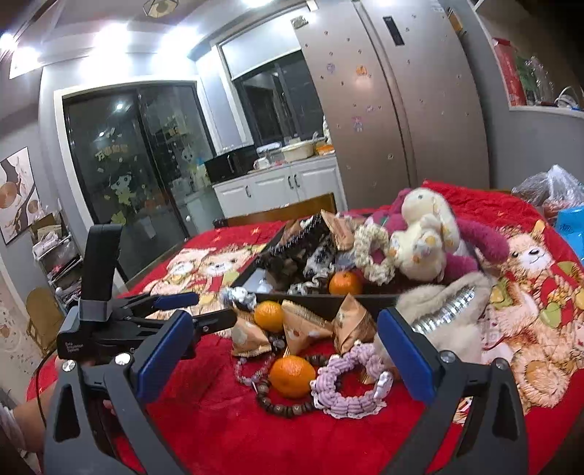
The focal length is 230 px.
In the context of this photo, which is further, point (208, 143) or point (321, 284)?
point (208, 143)

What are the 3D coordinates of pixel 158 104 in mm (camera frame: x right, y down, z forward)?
(-1248, -1373, 1620)

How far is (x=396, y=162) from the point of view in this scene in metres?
1.037

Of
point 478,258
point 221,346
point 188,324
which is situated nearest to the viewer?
point 188,324

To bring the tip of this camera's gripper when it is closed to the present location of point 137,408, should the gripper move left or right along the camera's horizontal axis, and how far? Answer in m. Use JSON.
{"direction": "left", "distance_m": 0.044}

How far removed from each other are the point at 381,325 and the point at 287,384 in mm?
101

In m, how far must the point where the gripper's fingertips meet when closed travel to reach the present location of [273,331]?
0.121

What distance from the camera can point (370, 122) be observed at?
986mm

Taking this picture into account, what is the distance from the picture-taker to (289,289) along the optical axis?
28.4 centimetres

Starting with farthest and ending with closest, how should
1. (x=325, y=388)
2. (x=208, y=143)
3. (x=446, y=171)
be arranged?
(x=208, y=143) > (x=446, y=171) > (x=325, y=388)

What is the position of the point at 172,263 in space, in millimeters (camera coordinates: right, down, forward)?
(-301, 50, 541)

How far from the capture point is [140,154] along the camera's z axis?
5.027ft

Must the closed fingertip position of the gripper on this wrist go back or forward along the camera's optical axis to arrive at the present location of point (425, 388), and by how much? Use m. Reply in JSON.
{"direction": "back", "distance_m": 0.072}

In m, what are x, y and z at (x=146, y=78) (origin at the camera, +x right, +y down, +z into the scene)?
(-1.304, -1.550, 1.356)

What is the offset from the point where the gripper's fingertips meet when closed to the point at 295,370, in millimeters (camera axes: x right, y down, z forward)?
(7, 66, 33)

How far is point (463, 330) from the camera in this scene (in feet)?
0.385

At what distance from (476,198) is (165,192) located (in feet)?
6.965

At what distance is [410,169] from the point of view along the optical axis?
101.8 cm

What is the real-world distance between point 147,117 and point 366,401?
2328 mm

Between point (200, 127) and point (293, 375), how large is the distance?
2642 millimetres

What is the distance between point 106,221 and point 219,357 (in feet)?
5.548

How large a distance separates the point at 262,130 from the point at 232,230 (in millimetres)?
1918

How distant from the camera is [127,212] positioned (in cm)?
146.8

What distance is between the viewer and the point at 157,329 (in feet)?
0.476

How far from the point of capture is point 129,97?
4.316ft

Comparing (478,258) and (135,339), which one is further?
(478,258)

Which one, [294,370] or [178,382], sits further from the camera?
[178,382]
